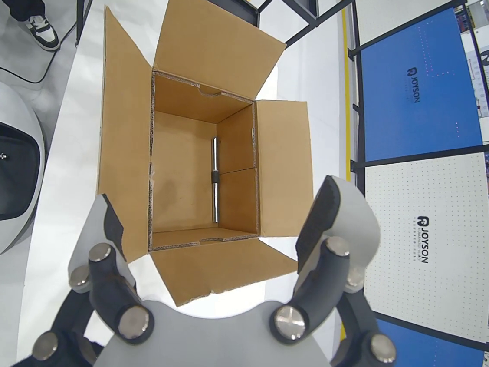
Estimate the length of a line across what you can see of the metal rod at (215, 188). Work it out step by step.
Physical span ≈ 23.0 cm
Opposite edges: (215, 137), (215, 222)
Span in the image = 222 − 137 = 85 px
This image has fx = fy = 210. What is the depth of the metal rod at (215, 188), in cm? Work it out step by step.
Distance from the camera = focal length × physical span ÷ span in the image = 210 × 23.0 ÷ 85 = 56.8 cm
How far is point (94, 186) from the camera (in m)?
0.432
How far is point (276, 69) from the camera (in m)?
0.757
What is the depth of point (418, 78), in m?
1.849
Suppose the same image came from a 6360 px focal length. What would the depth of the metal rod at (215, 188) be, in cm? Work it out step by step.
Distance from the camera = focal length × physical span ÷ span in the image = 6360 × 23.0 ÷ 85 = 1720.9 cm
